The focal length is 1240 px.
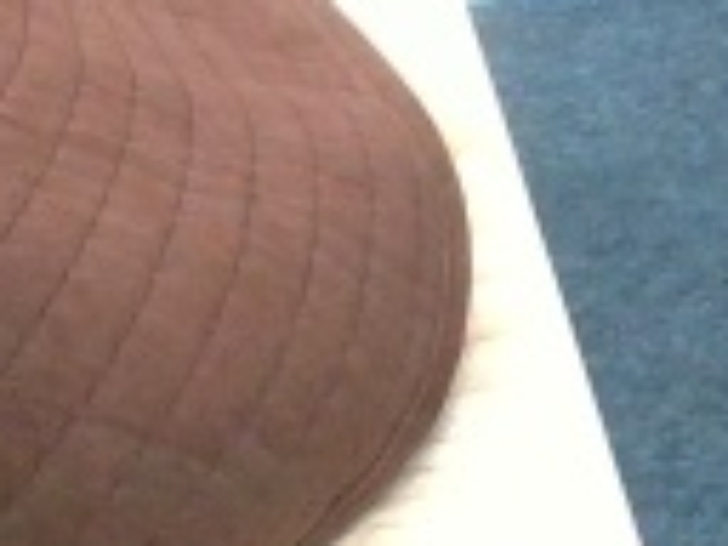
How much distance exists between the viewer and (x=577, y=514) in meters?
0.161

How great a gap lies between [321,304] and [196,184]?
20mm

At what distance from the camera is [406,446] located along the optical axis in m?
0.158

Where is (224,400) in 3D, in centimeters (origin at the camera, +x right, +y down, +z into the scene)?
(-1.5, 1.3, 13.1)

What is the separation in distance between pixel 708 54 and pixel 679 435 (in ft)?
1.504

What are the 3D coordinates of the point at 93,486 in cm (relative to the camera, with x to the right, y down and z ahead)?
(-2.6, 2.0, 12.0)

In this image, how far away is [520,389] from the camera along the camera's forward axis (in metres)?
0.175

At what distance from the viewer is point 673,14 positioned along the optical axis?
1.251m

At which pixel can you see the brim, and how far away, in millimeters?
(145, 190), 133 millimeters

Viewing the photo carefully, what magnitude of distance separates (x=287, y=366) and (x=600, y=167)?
0.992 metres

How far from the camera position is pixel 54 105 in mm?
135

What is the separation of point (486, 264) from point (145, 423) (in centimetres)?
7.9

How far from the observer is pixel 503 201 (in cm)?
20.0

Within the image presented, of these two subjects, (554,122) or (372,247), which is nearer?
(372,247)

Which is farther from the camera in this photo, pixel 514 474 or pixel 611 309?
pixel 611 309

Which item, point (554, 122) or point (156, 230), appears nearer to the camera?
point (156, 230)

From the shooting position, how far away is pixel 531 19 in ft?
4.112

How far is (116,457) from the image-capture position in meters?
0.122
